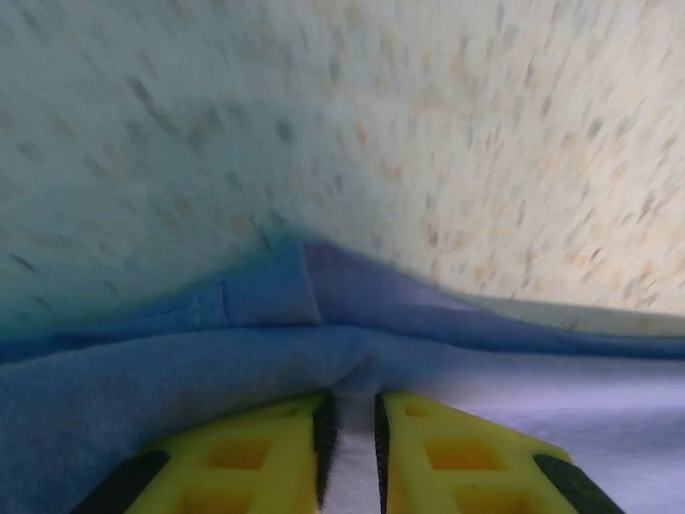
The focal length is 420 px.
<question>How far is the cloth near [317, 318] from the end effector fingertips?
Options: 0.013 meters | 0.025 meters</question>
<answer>0.025 meters</answer>
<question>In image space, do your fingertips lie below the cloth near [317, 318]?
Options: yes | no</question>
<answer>yes</answer>
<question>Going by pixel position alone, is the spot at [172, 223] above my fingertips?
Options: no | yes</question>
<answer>yes</answer>
